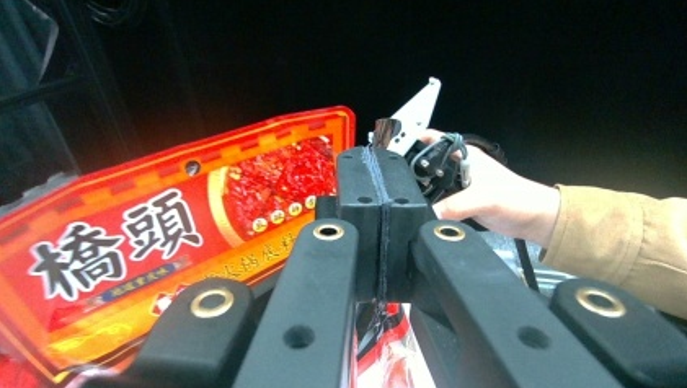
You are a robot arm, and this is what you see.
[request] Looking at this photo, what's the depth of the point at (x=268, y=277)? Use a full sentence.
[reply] By my estimate, the point at (x=268, y=277) is 20.8 centimetres from the camera.
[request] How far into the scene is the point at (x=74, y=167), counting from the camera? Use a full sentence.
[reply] Looking through the camera, the point at (x=74, y=167) is about 123.6 centimetres away.
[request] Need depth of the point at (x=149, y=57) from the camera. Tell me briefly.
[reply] The point at (x=149, y=57) sits 122.7 centimetres from the camera.
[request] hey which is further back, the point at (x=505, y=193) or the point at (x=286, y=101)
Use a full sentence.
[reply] Of the point at (x=505, y=193) and the point at (x=286, y=101), the one farther from the camera is the point at (x=286, y=101).
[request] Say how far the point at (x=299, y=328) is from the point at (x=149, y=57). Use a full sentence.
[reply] In the real scene, the point at (x=299, y=328) and the point at (x=149, y=57) are separated by 143.8 centimetres, point to point.
